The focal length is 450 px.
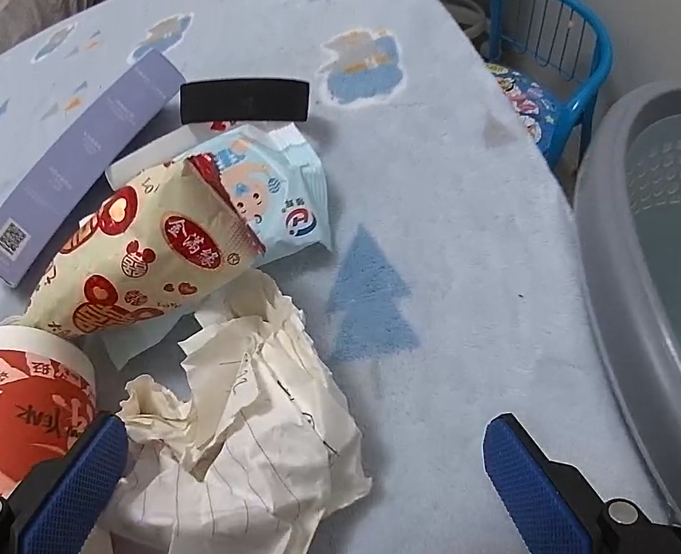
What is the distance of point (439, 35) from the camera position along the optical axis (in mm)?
255

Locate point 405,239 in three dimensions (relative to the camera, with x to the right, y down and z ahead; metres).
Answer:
(0.025, -0.015, 0.172)

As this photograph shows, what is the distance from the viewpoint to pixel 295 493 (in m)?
0.100

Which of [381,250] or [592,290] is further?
[381,250]

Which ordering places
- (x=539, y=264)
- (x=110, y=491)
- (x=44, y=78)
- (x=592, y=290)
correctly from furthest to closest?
(x=44, y=78)
(x=539, y=264)
(x=592, y=290)
(x=110, y=491)

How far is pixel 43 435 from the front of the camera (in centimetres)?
9.9

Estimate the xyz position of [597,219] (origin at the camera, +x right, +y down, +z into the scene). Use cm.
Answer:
(9.1, -2.1, 13.8)

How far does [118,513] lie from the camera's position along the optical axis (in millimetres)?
95

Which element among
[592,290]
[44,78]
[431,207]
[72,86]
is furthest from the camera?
[44,78]

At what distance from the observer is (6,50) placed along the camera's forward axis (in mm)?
712

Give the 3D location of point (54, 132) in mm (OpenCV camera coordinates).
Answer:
(-215, -113, 275)

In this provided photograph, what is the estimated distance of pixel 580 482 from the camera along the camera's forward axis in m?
0.076

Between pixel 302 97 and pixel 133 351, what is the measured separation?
0.428 ft

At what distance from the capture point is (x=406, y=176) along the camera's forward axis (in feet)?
0.623

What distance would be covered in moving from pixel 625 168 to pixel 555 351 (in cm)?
7.8

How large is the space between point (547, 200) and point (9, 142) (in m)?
0.392

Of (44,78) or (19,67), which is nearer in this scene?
(44,78)

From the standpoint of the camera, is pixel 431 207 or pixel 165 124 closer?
pixel 431 207

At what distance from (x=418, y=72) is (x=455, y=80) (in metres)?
0.022

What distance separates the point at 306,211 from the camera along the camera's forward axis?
0.526ft

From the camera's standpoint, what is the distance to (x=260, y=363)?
11.6 centimetres

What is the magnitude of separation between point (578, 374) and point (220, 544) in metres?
0.121

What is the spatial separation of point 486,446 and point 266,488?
0.059m
